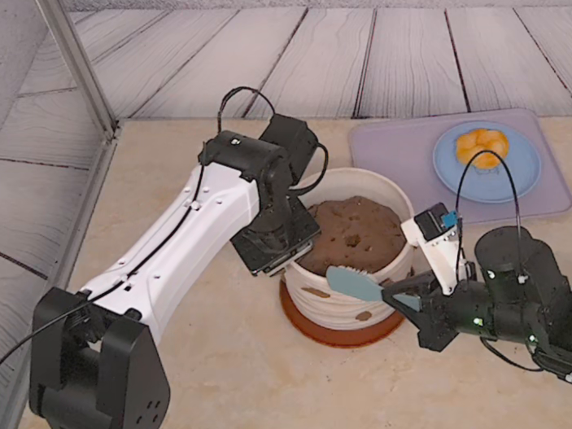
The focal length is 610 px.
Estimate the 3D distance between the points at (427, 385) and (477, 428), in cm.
8.9
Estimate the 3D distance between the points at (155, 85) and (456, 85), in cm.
59.1
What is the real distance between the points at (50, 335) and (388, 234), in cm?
54.0
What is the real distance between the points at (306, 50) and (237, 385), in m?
0.596
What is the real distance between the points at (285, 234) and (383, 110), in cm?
58.1
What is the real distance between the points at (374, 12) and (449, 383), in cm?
62.6
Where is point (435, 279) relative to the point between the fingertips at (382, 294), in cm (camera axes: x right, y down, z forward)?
5.5, -3.2, -7.8
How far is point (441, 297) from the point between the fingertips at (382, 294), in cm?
10.4
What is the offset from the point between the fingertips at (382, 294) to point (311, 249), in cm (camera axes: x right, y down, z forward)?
-8.8, -4.8, 4.4
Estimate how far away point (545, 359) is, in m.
0.564
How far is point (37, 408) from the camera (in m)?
0.488
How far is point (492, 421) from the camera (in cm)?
85.8
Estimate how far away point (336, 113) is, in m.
1.260
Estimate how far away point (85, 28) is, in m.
1.109
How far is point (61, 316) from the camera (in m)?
0.460
